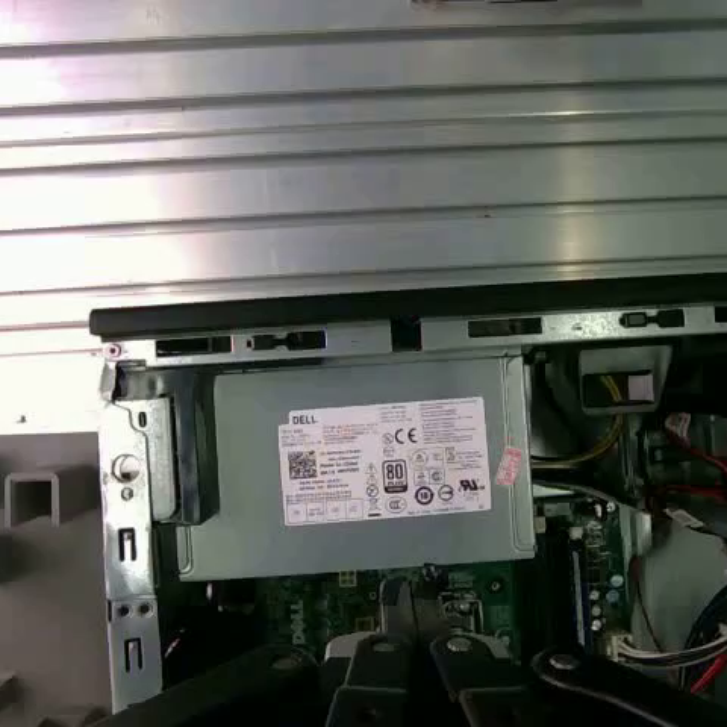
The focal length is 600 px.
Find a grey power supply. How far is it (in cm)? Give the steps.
Location: (386, 462)
Edge pixels: (218, 474), (528, 454)
Apparent span = sqrt((528 - 218)^2 + (474 - 454)^2) = 311 px
Physical span: about 11.6 cm
Distance = focal length * physical span / apparent span = 600 * 11.6 / 311 = 22.4 cm
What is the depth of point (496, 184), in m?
0.387
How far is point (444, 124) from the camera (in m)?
0.388
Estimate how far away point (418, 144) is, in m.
0.387
